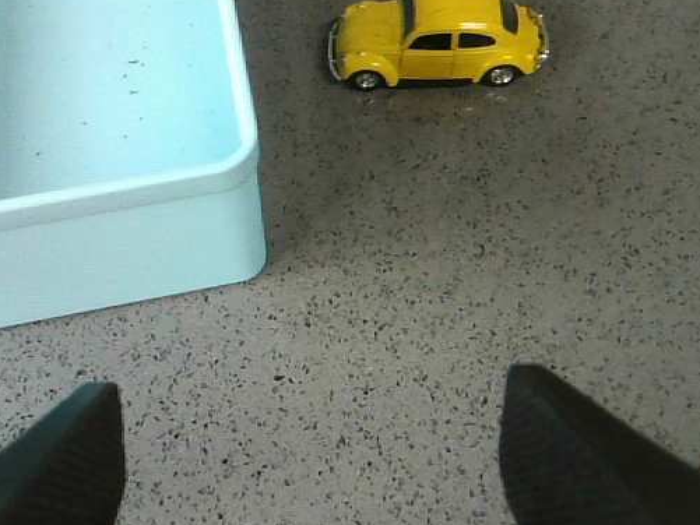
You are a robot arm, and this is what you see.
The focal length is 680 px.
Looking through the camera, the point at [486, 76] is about 35.3 cm away.
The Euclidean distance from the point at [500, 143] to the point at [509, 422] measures 25.2 cm.
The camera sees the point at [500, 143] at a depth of 34.3 cm.
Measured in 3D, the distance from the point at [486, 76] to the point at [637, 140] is 8.0 cm.
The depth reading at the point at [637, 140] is 34.0 cm.
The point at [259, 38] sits 37.8 cm from the camera.
